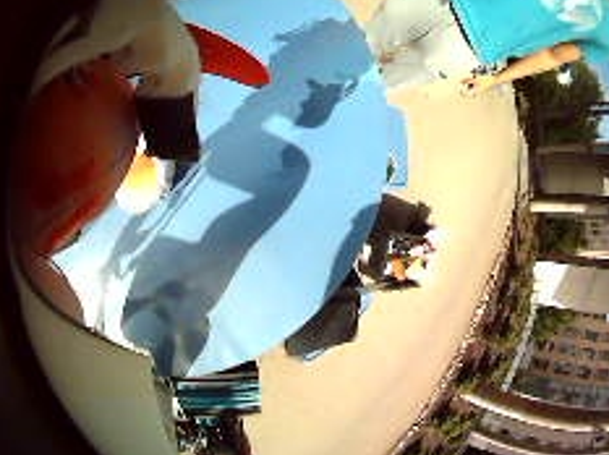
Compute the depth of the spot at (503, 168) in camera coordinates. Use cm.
~285.5 cm
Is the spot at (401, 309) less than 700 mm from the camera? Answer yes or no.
no
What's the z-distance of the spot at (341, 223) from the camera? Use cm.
~45.7 cm
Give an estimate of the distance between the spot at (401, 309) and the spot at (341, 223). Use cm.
~168.2 cm
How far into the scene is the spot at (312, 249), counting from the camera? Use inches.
~17.2 in
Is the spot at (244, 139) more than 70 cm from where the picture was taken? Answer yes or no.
no
